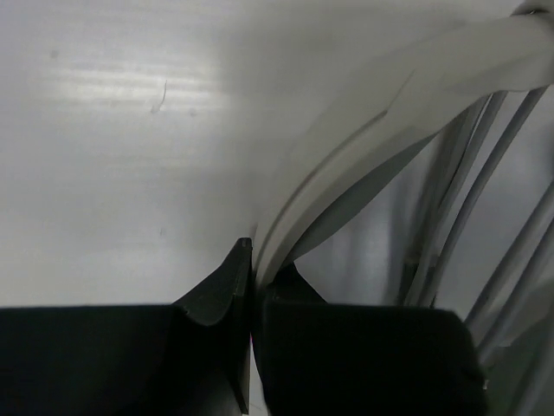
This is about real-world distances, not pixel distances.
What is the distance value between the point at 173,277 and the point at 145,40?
0.340 feet

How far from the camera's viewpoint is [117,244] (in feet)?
0.513

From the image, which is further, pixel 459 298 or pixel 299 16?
pixel 459 298

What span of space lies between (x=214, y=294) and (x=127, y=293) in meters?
0.097

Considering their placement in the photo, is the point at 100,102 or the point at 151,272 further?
the point at 151,272

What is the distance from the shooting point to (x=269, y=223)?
96mm

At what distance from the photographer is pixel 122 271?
161 millimetres

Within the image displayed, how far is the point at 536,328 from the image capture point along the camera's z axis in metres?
0.179

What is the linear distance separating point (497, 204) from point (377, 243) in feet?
0.189

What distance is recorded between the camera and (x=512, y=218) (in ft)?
0.529

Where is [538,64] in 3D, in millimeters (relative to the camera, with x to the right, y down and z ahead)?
(56, -31, 72)

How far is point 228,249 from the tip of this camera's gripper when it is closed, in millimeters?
20

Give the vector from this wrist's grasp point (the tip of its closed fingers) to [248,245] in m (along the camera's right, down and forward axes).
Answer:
(-0.006, -0.002, -0.008)

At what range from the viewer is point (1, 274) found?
15.8 cm

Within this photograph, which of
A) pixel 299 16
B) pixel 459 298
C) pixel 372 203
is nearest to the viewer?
pixel 299 16

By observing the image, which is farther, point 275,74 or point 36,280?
point 36,280

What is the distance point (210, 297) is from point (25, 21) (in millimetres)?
125

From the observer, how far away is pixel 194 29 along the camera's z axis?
128 mm

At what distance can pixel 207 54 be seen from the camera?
13.2 centimetres

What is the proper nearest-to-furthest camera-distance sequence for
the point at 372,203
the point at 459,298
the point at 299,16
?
the point at 299,16 < the point at 372,203 < the point at 459,298

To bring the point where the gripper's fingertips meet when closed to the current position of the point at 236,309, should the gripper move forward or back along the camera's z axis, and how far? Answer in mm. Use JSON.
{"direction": "back", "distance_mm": 70}

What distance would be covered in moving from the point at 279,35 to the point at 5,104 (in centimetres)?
11.1

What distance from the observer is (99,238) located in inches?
6.10

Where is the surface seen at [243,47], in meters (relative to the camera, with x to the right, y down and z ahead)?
(-0.013, -0.064, 0.131)

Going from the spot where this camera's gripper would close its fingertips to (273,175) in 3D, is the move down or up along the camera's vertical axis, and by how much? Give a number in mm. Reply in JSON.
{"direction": "up", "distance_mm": 32}

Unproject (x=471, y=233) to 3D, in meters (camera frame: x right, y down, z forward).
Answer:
(0.094, 0.011, 0.163)
